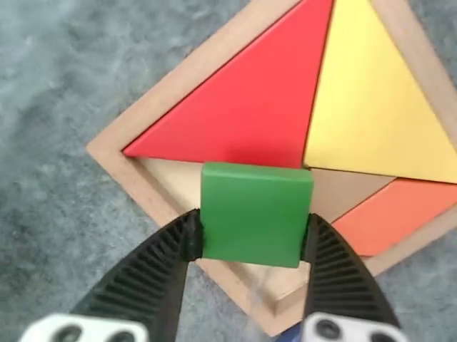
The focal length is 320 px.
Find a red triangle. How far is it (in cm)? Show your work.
Position in the image: (246, 115)
Edge pixels: (221, 68), (301, 165)
Size in the image = sqrt((301 - 221)^2 + (165 - 68)^2) = 126 px
Actual size ≈ 4.8 cm
Depth = focal length * actual size / size in the image = 320 * 4.8 / 126 = 12.2 cm
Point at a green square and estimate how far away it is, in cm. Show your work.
Position in the image: (254, 211)
Edge pixels: (201, 210), (307, 218)
Size in the image = sqrt((307 - 201)^2 + (218 - 210)^2) = 106 px
Actual size ≈ 3.7 cm
Depth = focal length * actual size / size in the image = 320 * 3.7 / 106 = 11.2 cm
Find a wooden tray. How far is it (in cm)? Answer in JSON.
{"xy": [159, 185], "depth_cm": 13.5}
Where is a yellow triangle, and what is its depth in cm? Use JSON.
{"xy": [375, 125], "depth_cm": 12.2}
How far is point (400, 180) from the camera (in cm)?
13.0
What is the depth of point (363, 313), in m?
0.080
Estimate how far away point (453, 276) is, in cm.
15.6
